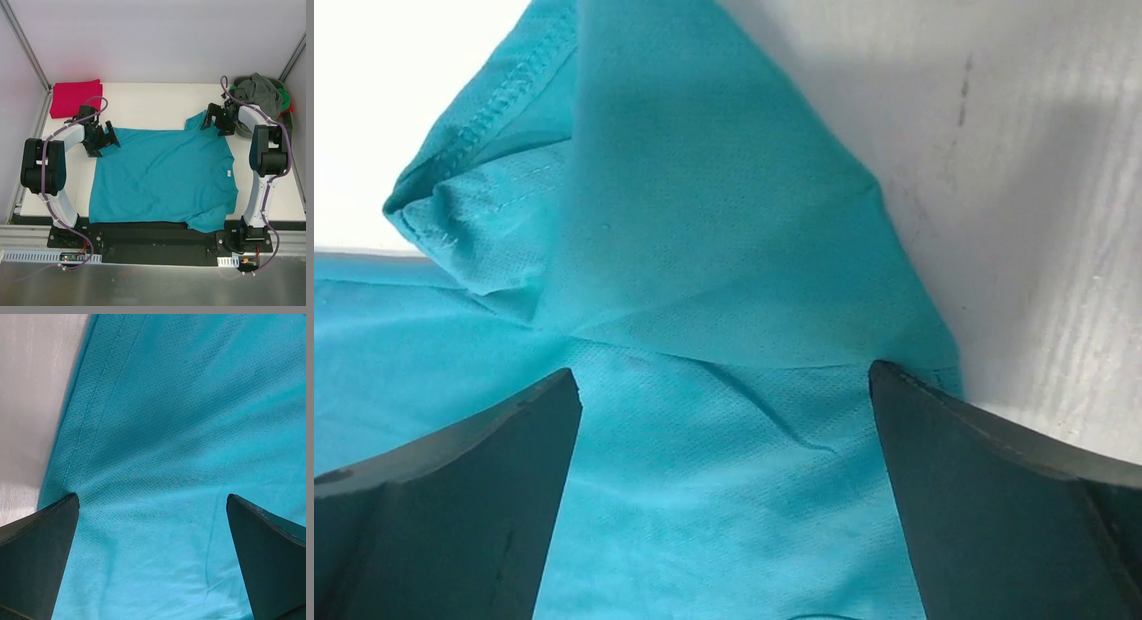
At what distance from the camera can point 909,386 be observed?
0.12m

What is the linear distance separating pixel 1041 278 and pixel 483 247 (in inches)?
6.89

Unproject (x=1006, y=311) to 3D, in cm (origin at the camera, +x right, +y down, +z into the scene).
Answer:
(7.8, -0.2, 13.9)

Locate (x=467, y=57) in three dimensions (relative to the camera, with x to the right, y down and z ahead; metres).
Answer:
(-0.088, -0.089, 0.167)

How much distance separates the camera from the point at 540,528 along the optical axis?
11.6cm

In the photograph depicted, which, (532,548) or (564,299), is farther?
(564,299)

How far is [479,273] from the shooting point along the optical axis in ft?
0.58

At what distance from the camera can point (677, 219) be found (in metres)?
0.15

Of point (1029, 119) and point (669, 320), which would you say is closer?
point (1029, 119)

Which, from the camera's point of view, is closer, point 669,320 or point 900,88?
point 900,88

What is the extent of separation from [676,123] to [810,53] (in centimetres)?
4.0

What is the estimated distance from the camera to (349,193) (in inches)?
8.48

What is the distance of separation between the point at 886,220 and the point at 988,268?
31 millimetres

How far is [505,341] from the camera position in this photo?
20.9 centimetres

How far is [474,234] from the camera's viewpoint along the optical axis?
0.17m

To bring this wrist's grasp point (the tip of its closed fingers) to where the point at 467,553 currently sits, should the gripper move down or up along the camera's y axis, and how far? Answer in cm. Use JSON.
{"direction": "down", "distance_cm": 2.3}

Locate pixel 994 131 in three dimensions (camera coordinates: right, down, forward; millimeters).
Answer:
(65, -46, 121)

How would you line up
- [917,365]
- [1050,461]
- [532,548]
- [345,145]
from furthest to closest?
[345,145], [917,365], [532,548], [1050,461]

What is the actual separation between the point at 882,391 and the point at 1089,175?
0.07m

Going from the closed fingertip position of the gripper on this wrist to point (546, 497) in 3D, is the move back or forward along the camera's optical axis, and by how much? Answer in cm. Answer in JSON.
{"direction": "back", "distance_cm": 2.9}

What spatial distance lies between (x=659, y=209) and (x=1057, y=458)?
116 millimetres

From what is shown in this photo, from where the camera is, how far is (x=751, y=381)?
174 mm

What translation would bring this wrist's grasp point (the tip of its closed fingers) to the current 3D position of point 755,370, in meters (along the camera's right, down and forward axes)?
(0.011, 0.000, 0.021)

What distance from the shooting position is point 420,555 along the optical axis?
0.237ft

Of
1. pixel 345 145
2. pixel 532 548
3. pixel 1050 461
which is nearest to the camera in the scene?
pixel 1050 461

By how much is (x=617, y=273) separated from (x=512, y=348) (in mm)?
77

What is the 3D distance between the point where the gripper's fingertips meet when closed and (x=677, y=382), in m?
0.04
